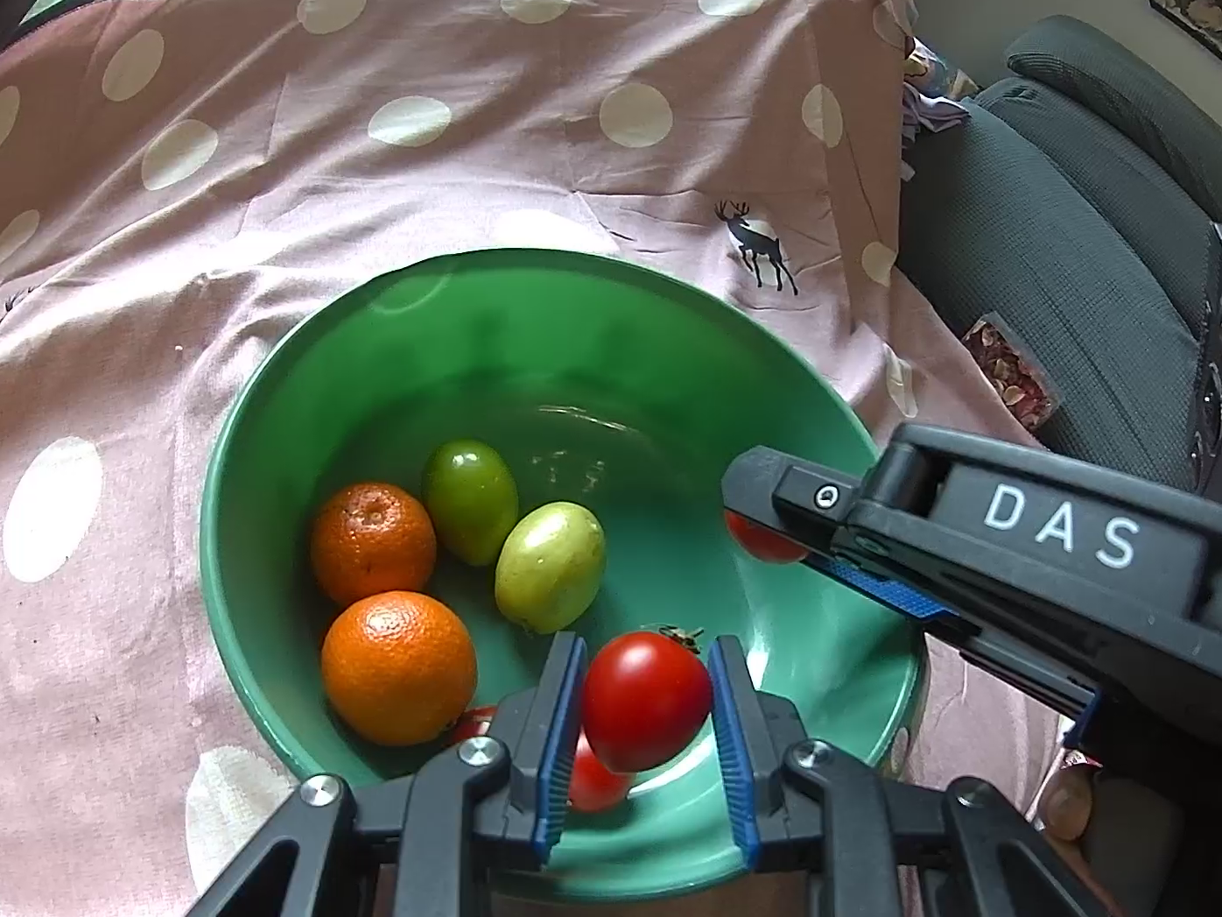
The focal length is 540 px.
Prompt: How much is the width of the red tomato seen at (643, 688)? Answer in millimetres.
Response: around 27 millimetres

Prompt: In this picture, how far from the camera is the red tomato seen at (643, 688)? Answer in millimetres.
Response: around 105 millimetres

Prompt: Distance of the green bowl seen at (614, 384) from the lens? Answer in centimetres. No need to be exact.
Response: around 23 centimetres

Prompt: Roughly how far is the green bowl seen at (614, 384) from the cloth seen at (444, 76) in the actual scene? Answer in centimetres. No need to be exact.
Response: around 38 centimetres

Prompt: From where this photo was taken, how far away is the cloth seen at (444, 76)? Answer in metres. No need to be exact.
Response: around 0.32 metres

